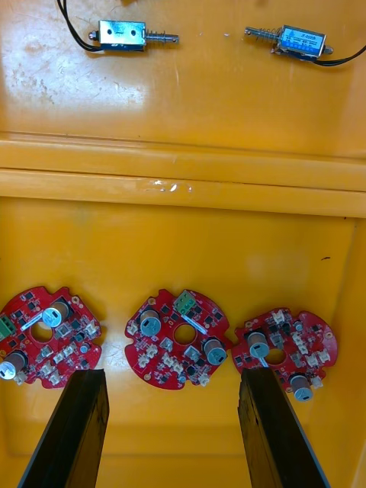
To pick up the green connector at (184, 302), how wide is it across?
Approx. 0.7 inches
